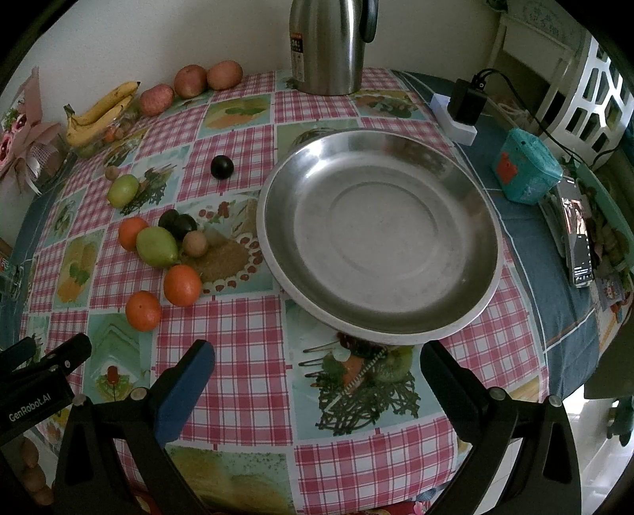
### What's the range from the camera to point (304, 161)?
A: 609 mm B: 378 mm C: 235 mm
C

### Not the pixel distance, the real one: how far is point (343, 425) from point (359, 108)?
A: 736 mm B: 401 mm C: 119 mm D: 218 mm
B

### So how far away from us is point (458, 191) in this picture?
A: 348 mm B: 227 mm
B

### Find the real distance, not the image one, between point (304, 161) and point (217, 250).
A: 79 mm B: 126 mm
B

### For this photo, is point (343, 425) or point (387, 216) closer to the camera?
A: point (343, 425) B: point (387, 216)
A

### Depth comparison between point (217, 250) and point (414, 358): which is farther?
A: point (414, 358) B: point (217, 250)
B

### If I'm looking through this camera, how far away is point (359, 108)?
A: 58 mm B: 310 mm C: 178 mm D: 102 mm
B

